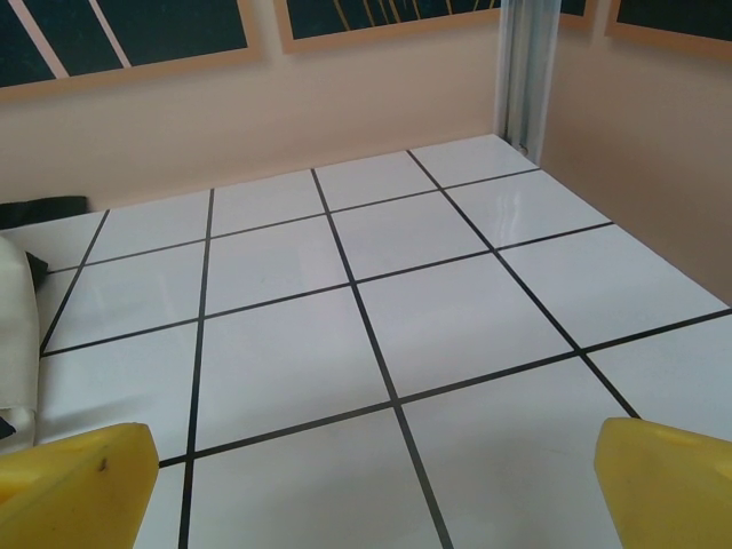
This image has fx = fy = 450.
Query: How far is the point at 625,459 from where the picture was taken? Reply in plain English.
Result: That's 8.3 cm.
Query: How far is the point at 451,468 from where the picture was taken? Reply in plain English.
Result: That's 19.2 cm.
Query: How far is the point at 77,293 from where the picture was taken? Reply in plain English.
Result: That's 32.5 cm.
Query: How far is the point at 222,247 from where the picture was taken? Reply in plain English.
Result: That's 35.5 cm.
